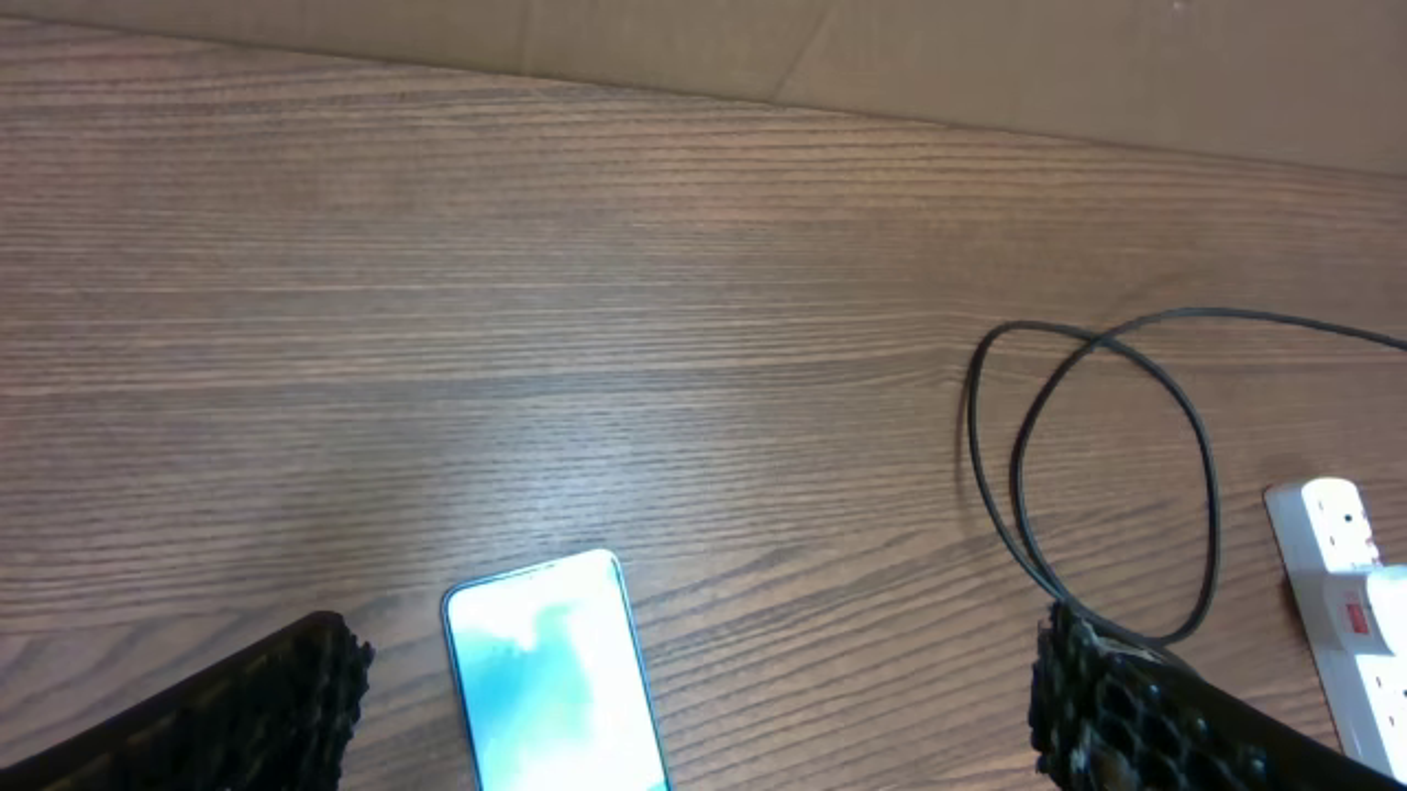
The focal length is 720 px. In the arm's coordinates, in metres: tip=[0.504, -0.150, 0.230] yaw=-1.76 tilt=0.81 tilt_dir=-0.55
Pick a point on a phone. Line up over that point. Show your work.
Phone: at (539, 625)
Spot straight below the gripper: (515, 618)
Error right in the picture ≈ 0.011 m
Error up in the picture ≈ -0.003 m
Picture right, in the arm's axes = (cos(yaw), sin(yaw)) = (cos(-1.76), sin(-1.76)) = (-0.188, -0.982)
Picture up, in the arm's axes = (-sin(yaw), cos(yaw)) = (0.982, -0.188)
Move = error right × picture right + error up × picture up = 0.011 × (-0.188, -0.982) + (-0.003) × (0.982, -0.188) = (-0.005, -0.010) m
Goal = tip + move = (0.504, -0.150) + (-0.005, -0.010) = (0.499, -0.160) m
Length of the move = √((-0.005)² + (-0.010)²) = 0.011 m
Lined up before the move (within 0.02 m)? 0.011 < 0.02, so yes
